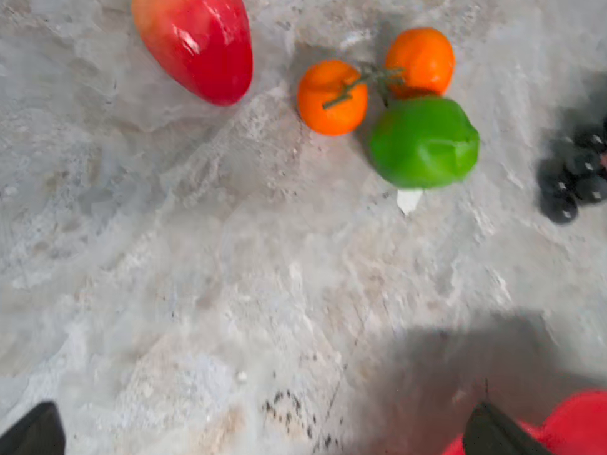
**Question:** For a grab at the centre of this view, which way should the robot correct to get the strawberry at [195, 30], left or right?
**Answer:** left

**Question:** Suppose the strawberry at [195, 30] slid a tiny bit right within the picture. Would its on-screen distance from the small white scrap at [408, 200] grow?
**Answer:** no

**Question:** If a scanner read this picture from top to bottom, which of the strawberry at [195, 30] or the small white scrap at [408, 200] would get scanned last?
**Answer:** the small white scrap

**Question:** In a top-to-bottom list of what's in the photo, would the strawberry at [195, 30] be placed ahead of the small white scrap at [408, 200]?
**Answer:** yes

